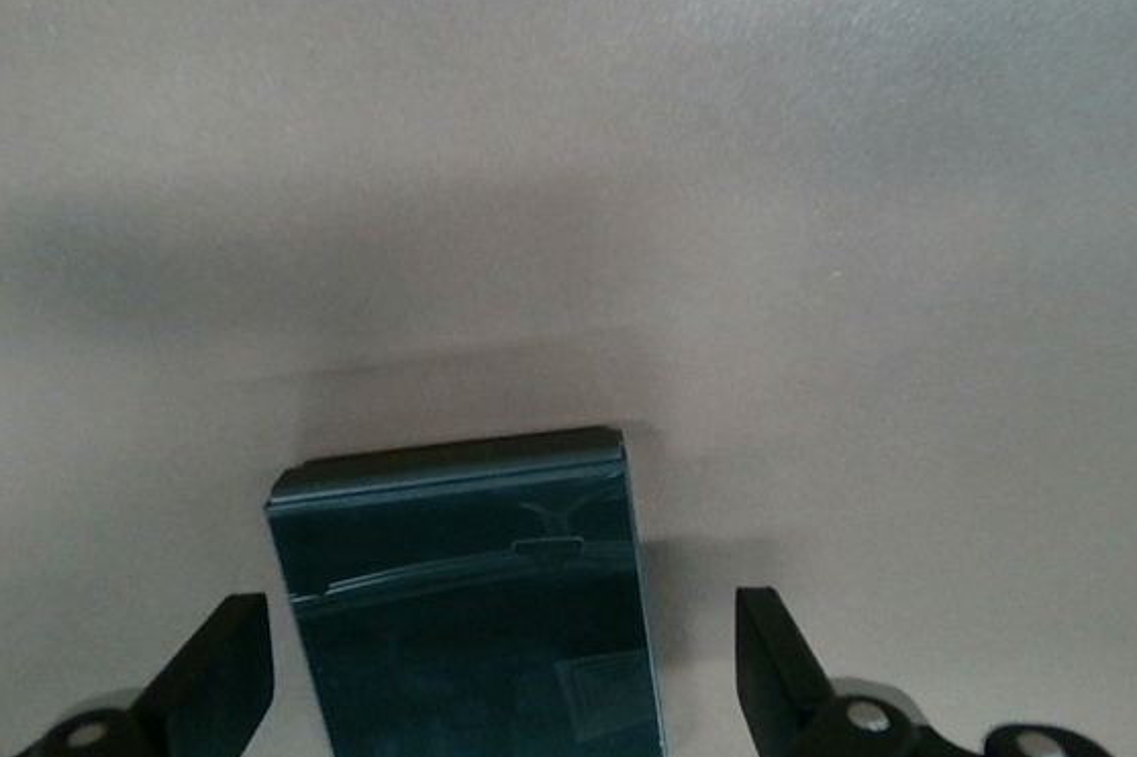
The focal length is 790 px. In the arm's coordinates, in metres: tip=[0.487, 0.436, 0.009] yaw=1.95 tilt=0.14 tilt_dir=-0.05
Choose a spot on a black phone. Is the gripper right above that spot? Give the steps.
Black phone: pixel (470, 621)
Where the gripper would land: (504, 604)
Error right in the picture: about -0.005 m
Error up in the picture: about 0.004 m
Picture right, in the arm's axes = (cos(yaw), sin(yaw)) = (cos(1.95), sin(1.95)) = (-0.370, 0.929)
Picture up, in the arm's axes = (-sin(yaw), cos(yaw)) = (-0.929, -0.370)
Move = error right * picture right + error up * picture up = -0.005 * (-0.370, 0.929) + 0.004 * (-0.929, -0.370) = (-0.002, -0.006) m
Target = tip + move = (0.487, 0.436) + (-0.002, -0.006) = (0.485, 0.430) m
Length of the move = sqrt((-0.002)^2 + (-0.006)^2) = 0.006 m
Lined up (within 0.02 m)? 0.006 < 0.02, so yes
